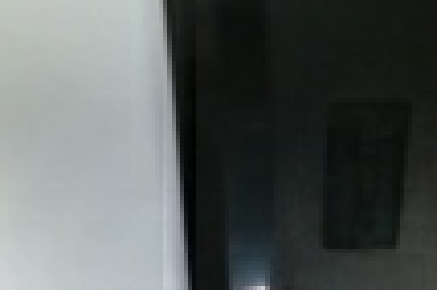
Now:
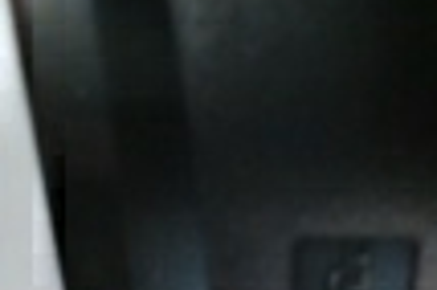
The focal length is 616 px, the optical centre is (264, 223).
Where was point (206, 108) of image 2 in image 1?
[277, 9]
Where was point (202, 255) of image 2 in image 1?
[268, 114]
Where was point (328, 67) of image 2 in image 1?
out of view
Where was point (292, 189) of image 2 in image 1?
[329, 66]
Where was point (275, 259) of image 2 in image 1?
[317, 117]
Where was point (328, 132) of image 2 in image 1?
[354, 26]
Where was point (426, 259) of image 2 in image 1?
[416, 117]
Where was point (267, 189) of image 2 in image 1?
[313, 66]
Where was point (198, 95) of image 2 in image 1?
[272, 1]
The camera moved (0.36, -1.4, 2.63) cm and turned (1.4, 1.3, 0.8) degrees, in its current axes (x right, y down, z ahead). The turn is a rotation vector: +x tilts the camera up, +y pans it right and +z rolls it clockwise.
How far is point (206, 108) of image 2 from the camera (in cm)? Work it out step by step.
In image 1: (277, 9)
Lens distortion: small
With the camera's turn undone = (277, 9) rotated by (-1.4, -1.3, -0.8) degrees = (260, 26)
Parallax in y = 26 - 108 = -82 px
Pixels from centre = 26 - 223 = -197 px
Depth = (focal length × move down - pixels from centre × move ahead) / parallax = (616 × (-1.4) - (-197) × 2.63) / (-82) = (-862.4 - (-518.11)) / (-82) = -344.29 / (-82) = 4.2 cm
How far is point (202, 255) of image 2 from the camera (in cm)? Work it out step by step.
In image 1: (268, 114)
Lens distortion: small
With the camera's turn undone = (268, 114) rotated by (-1.4, -1.3, -0.8) degrees = (253, 129)
Parallax in y = 129 - 255 = -126 px
Pixels from centre = 129 - 223 = -94 px
Depth = (focal length × move down - pixels from centre × move ahead) / parallax = (616 × (-1.4) - (-94) × 2.63) / (-126) = (-862.4 - (-247.22)) / (-126) = -615.18 / (-126) = 4.9 cm
